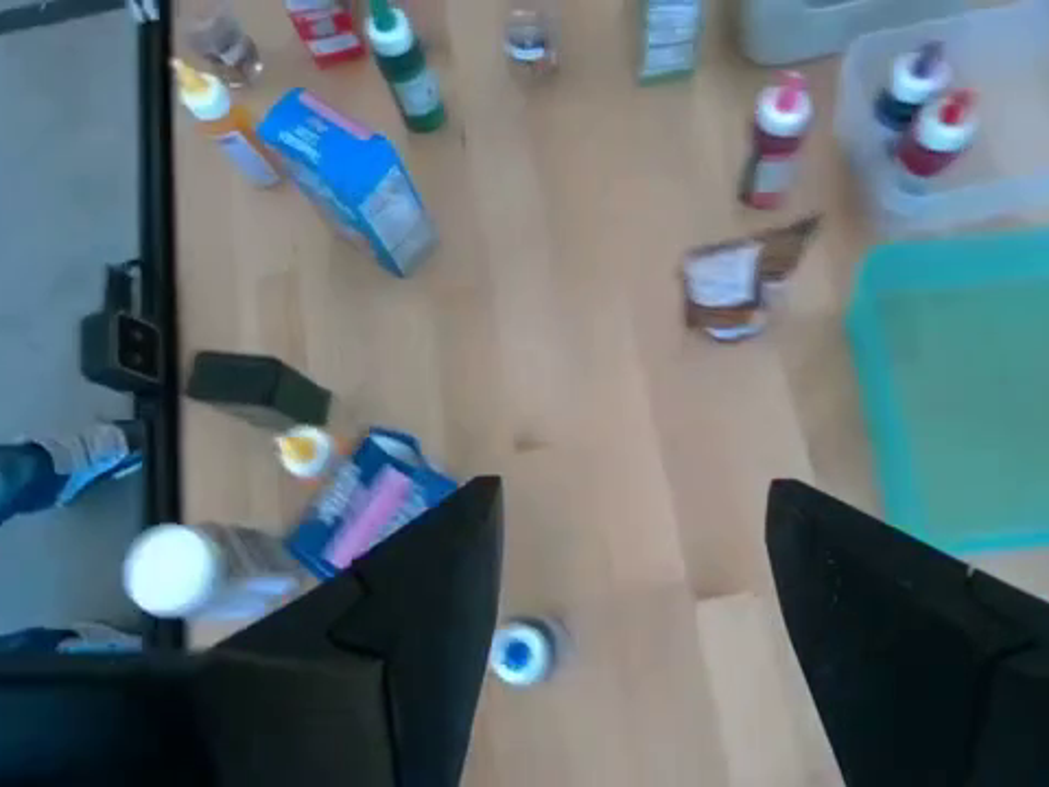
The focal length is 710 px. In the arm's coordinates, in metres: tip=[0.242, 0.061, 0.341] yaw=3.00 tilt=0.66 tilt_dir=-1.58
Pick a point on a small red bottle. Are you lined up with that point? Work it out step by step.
Small red bottle: pixel (785, 101)
Where the gripper would land, going straight down: (650, 581)
Gap right in the image: about 0.087 m
Gap up in the image: about 0.272 m
Image right, in the arm's axes = (cos(yaw), sin(yaw)) = (cos(3.00), sin(3.00)) = (-0.990, 0.141)
Image up, in the arm's axes = (-sin(yaw), cos(yaw)) = (-0.141, -0.990)
Move = gap right * image right + gap up * image up = 0.087 * (-0.990, 0.141) + 0.272 * (-0.141, -0.990) = (-0.124, -0.257) m
Goal = tip + move = (0.242, 0.061) + (-0.124, -0.257) = (0.118, -0.196) m
Length of the move = sqrt((-0.124)^2 + (-0.257)^2) = 0.285 m
Lined up (within 0.02 m)? 0.285 >= 0.02, so no
